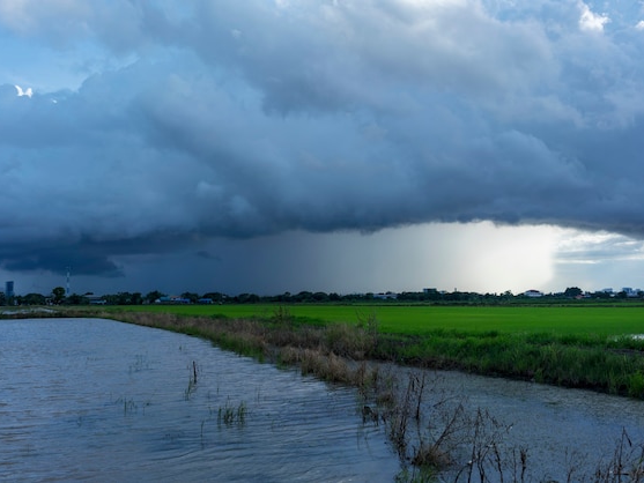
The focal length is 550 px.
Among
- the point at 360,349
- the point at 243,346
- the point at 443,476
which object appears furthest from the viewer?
the point at 243,346

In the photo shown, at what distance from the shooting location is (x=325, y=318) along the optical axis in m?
65.9

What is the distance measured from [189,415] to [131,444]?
3.15 m

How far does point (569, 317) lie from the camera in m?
60.3

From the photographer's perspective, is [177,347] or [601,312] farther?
[601,312]

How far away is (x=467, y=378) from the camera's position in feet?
76.8

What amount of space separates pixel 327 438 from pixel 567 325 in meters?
38.3

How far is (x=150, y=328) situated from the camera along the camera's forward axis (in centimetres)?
6757

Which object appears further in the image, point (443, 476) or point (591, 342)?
point (591, 342)

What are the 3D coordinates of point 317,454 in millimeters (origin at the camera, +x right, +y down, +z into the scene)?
(-105, 4808, 12356)

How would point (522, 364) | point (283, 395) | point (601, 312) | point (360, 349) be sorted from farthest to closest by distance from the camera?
point (601, 312), point (360, 349), point (522, 364), point (283, 395)

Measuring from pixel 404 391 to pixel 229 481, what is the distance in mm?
9722

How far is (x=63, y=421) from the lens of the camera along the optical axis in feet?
52.8

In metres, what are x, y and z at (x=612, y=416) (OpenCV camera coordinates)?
(8.39, 5.07, 15.92)

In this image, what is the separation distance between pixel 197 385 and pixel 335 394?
6.05 m

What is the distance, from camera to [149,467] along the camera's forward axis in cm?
1161

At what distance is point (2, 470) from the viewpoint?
453 inches

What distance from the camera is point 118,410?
17.4 m

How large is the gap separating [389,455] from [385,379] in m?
8.69

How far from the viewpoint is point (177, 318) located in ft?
245

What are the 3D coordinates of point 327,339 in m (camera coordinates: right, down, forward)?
(0.34, 5.87, 32.87)

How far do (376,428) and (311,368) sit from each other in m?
10.7

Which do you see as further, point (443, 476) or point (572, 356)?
point (572, 356)
